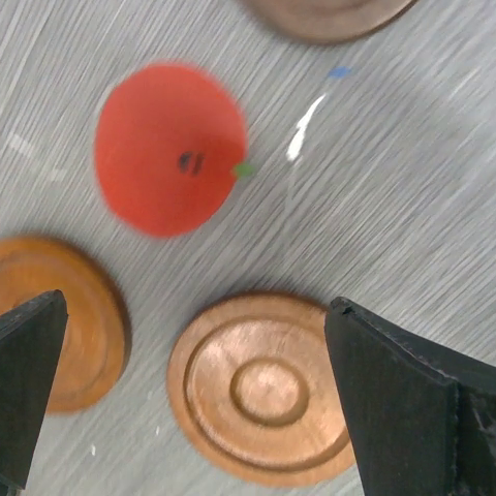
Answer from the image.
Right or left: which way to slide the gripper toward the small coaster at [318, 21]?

Right

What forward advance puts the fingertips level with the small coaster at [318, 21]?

~0.110 m

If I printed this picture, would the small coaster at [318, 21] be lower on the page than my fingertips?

No

